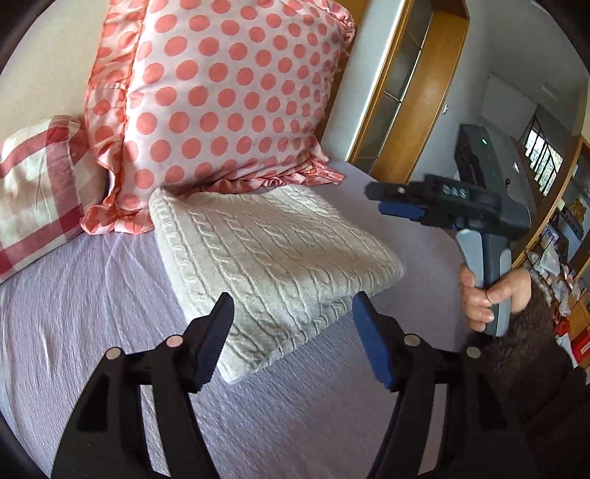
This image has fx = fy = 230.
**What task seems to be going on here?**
Arranging pillows on a bed

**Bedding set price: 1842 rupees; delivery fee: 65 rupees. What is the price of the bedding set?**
The bedding set costs 1842 rupees.

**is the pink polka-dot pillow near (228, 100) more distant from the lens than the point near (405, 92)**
No

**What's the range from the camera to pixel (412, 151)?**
1386 millimeters

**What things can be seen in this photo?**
There is a polka-dot pillow, a red and white checked pillow, a cream cable-knit cushion, a lavender sheet, a hand holding a black gripper device, and some wooden furniture or frames behind.

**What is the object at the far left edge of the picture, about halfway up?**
It is a pillow with a red and white checked pattern.

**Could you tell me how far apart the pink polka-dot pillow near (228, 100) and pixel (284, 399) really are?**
346 millimeters

